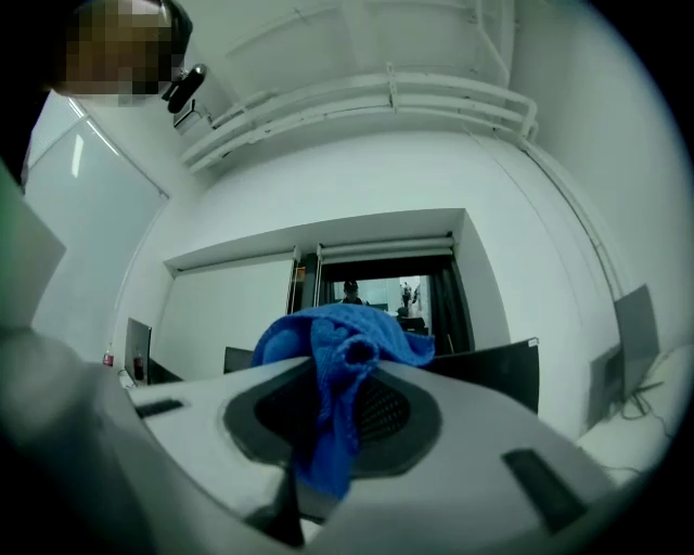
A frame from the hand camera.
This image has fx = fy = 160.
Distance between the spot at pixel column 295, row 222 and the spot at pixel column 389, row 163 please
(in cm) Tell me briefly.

Approximately 68.1cm.

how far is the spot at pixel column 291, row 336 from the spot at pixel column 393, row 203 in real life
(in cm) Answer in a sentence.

They're about 75.6cm apart.

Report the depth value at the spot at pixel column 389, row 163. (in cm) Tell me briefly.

Maybe 86.0cm.

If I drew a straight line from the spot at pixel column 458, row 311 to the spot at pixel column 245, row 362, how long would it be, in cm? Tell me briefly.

Estimated: 87.3cm.

